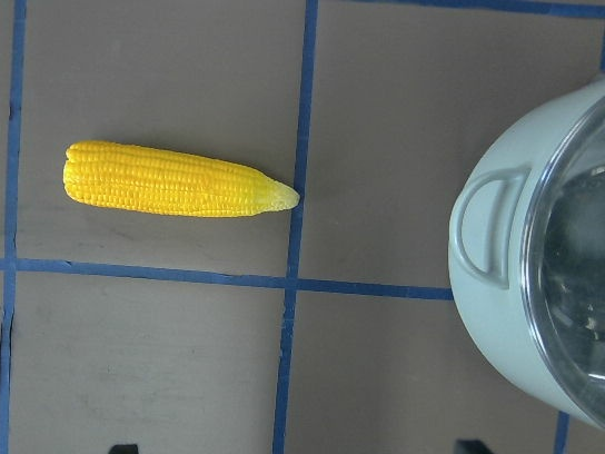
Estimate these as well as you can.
> Camera distance of the corn seen at (107,175)?
[A] 381 mm [B] 708 mm
[A]
> Determine the physical width of the corn seen at (107,175).
[A] 44 mm [B] 79 mm
[A]
> Along its longest axis, how long is the corn seen at (107,175)?
[A] 97 mm [B] 613 mm [C] 179 mm [D] 332 mm
[C]
